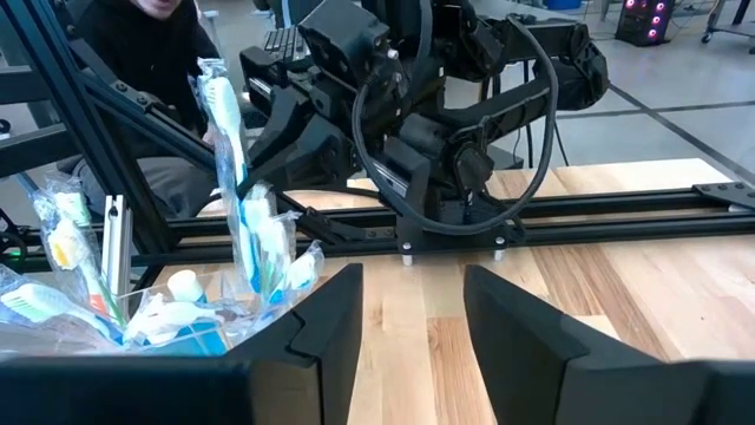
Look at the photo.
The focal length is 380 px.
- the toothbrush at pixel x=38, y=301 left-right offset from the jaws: 19.9 centimeters left.
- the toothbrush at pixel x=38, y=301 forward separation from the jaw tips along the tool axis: 8.5 centimeters.
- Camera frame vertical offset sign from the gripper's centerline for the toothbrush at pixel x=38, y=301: Down.
